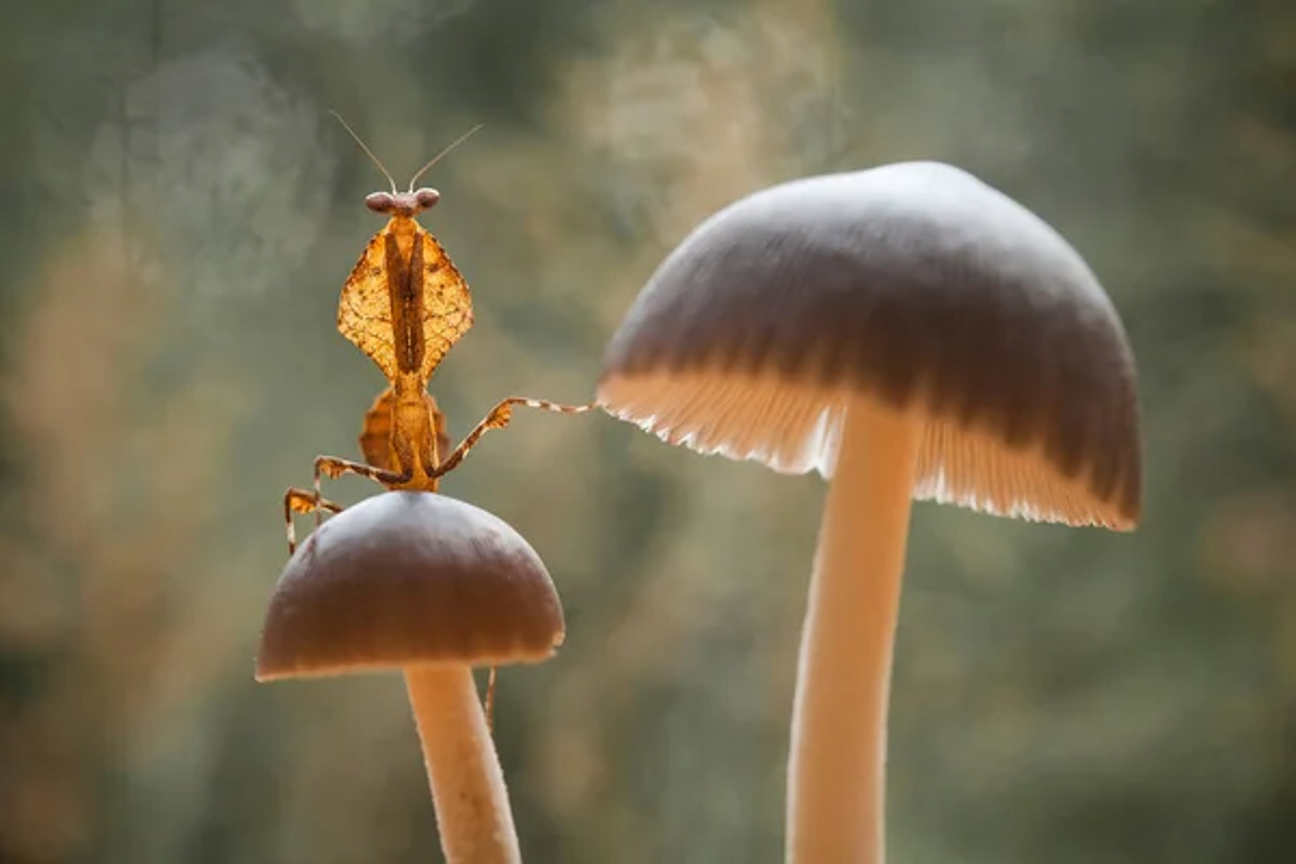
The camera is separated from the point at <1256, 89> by 22 centimetres.
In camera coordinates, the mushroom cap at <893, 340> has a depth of 14 centimetres.
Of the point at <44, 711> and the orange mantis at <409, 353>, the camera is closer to the orange mantis at <409, 353>.
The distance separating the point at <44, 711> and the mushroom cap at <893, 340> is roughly 13 centimetres.
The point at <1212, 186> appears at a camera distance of 22 centimetres.
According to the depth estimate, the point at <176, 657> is 23 centimetres from the camera.
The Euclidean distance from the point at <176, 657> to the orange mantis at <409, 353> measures 7 centimetres.
